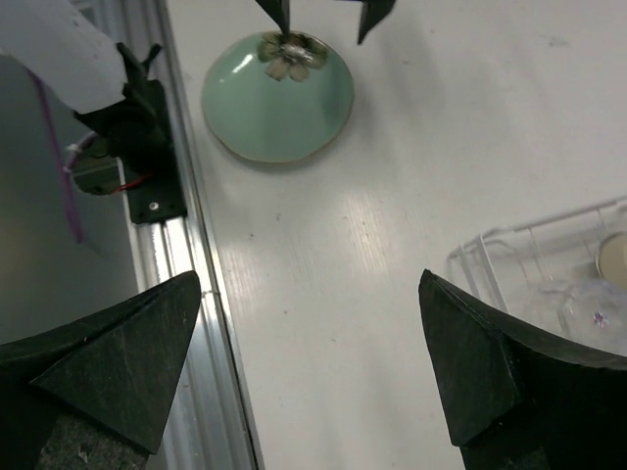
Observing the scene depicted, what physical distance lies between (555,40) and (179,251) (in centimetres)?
59.2

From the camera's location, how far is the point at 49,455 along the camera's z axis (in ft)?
0.236

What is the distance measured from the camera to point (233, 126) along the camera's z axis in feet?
1.677

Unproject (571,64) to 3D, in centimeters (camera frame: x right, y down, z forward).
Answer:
(34.8, -23.6, 53.0)

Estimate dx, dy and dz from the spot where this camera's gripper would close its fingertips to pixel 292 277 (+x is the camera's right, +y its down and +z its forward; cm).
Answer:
(-3.0, 3.5, 31.9)

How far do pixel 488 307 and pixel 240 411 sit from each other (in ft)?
1.305

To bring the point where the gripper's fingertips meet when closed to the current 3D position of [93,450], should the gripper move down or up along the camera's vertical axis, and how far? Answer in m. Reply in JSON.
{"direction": "down", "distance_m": 0.029}

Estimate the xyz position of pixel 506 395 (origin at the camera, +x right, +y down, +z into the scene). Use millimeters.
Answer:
(38, 33, 78)

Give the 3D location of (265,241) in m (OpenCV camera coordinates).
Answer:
(-0.069, 0.010, 0.480)

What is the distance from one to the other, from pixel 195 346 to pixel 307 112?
1.081 ft

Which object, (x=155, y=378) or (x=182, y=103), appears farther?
(x=182, y=103)

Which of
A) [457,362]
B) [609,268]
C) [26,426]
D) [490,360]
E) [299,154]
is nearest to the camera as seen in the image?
[26,426]

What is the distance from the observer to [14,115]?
53.0 centimetres

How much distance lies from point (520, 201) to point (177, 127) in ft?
1.508

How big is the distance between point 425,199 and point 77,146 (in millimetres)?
467

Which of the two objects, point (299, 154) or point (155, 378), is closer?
point (155, 378)

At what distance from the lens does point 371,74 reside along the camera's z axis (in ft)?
1.747

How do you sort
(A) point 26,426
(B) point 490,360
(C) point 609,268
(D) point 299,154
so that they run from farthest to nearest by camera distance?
(D) point 299,154 → (C) point 609,268 → (B) point 490,360 → (A) point 26,426

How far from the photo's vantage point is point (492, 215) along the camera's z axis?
0.480m

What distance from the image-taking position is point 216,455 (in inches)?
16.59

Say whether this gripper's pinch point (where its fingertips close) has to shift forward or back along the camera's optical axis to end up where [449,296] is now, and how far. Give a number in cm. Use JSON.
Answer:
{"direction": "back", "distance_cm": 3.4}

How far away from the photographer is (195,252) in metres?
0.477

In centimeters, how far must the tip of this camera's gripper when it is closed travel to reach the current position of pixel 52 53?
31.1

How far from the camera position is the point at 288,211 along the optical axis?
48.8 centimetres

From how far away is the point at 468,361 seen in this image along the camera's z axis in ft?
0.323

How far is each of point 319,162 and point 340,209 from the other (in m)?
0.069
